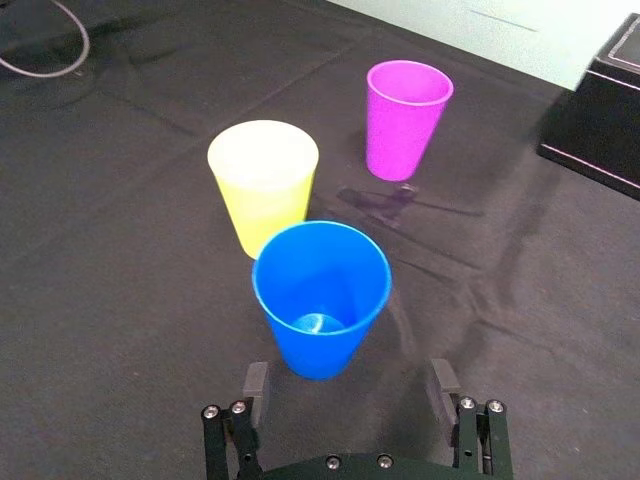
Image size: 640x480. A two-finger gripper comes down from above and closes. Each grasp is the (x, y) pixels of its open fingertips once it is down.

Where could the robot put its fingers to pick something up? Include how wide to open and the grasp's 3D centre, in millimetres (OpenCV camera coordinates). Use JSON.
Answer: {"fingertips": [[236, 295], [400, 310]], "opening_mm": 85, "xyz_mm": [-3, 29, 203]}

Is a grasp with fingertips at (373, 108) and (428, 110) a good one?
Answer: No

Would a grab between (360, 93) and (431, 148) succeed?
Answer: Yes

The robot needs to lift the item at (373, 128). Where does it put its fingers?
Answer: [[351, 106], [455, 126]]

